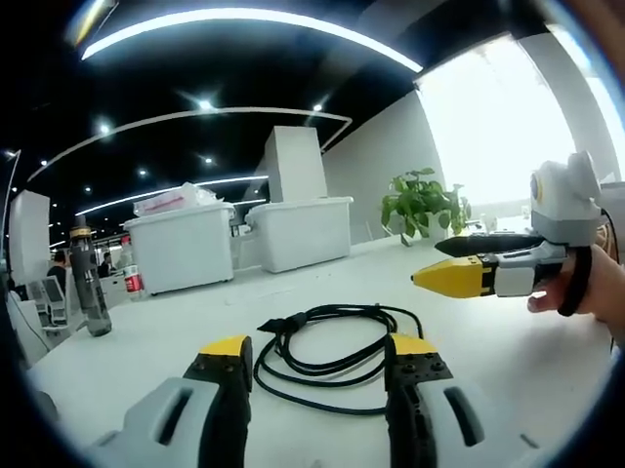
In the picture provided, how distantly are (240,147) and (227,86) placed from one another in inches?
67.68

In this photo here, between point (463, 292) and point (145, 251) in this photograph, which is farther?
point (145, 251)

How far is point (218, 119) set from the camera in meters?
2.63

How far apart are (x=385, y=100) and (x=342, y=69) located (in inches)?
37.30

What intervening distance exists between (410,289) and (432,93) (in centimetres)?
280.7

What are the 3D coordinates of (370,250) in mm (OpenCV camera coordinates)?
(227, 54, 895)

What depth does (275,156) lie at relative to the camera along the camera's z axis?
290.8cm

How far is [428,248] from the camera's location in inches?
26.53

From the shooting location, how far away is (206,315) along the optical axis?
0.34 meters

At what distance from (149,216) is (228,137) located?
339.5 centimetres

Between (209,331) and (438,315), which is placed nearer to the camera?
(438,315)

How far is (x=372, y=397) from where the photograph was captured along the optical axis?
0.12m

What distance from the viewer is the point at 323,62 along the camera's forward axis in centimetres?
186.6

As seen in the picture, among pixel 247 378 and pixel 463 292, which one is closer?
pixel 247 378

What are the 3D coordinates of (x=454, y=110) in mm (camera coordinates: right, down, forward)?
(1585, -1493, 1684)

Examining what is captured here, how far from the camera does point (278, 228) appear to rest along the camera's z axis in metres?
0.69

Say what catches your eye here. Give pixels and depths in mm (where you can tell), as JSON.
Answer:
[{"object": "white desktop", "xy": [508, 361]}, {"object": "smaller bottle", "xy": [130, 275]}, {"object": "potted plant", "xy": [421, 203], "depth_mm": 742}, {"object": "dark water bottle", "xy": [91, 283]}, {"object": "black data cable", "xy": [332, 356]}]

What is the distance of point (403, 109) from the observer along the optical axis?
2.34 metres
